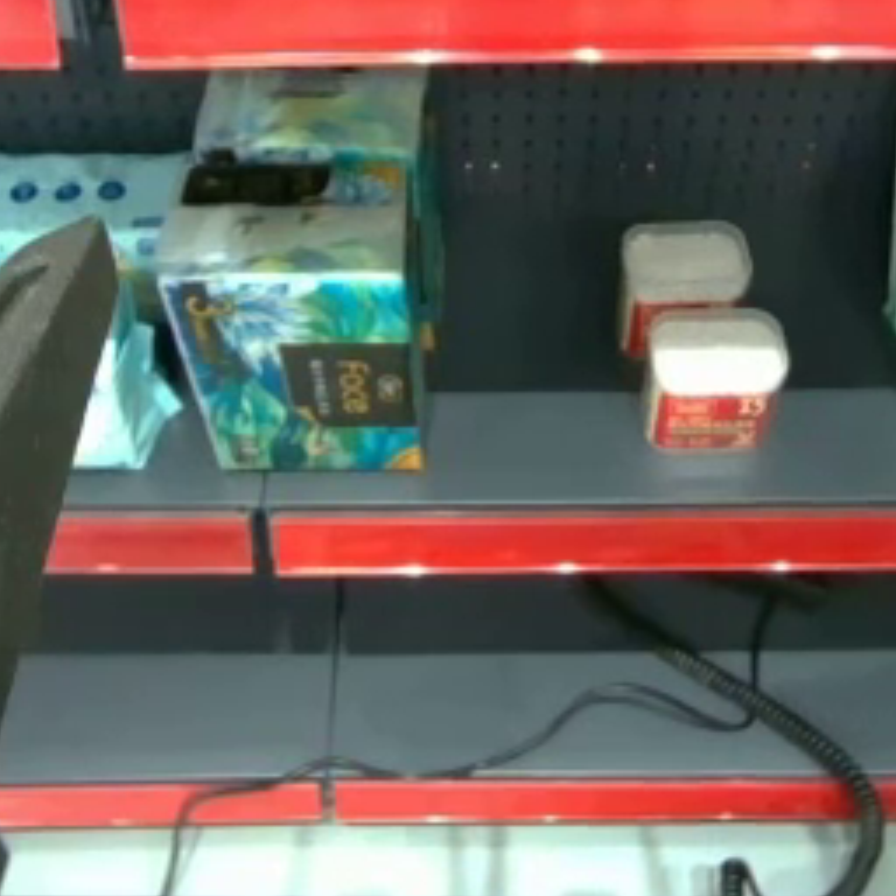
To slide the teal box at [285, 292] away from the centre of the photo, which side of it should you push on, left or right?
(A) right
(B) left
(A) right
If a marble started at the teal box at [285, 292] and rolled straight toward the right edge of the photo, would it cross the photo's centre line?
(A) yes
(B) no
(A) yes
